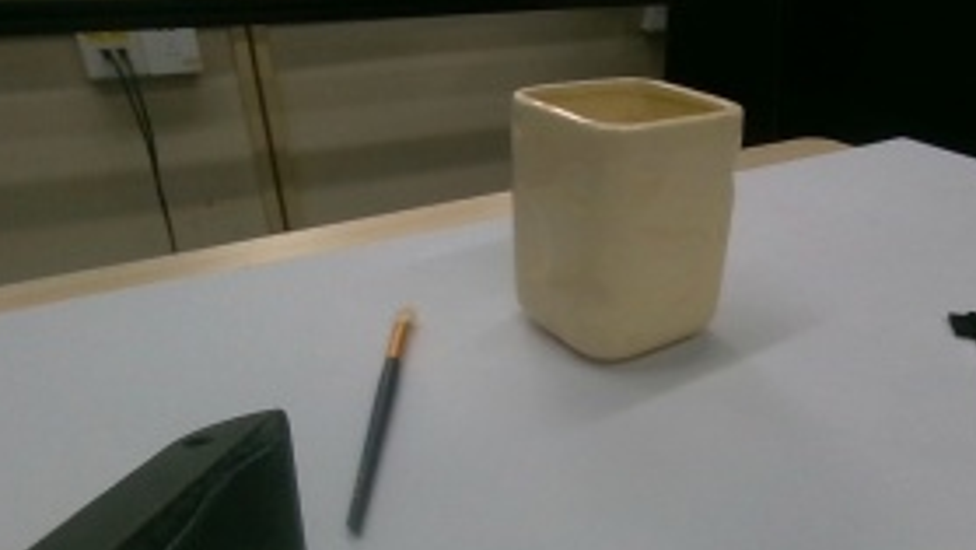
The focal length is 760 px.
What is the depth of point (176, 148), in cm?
130.3
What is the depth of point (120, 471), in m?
0.282
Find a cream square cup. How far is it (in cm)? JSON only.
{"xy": [627, 211], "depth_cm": 30.8}
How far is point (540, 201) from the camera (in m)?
0.331
